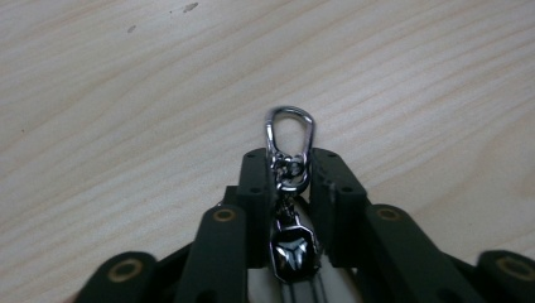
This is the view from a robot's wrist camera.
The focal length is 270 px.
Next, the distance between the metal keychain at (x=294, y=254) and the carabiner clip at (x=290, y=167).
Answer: 3.1 centimetres
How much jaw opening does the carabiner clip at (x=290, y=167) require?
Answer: 1.6 centimetres
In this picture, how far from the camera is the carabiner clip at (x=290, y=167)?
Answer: 10.2 centimetres
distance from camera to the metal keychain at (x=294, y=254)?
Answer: 8.7 centimetres
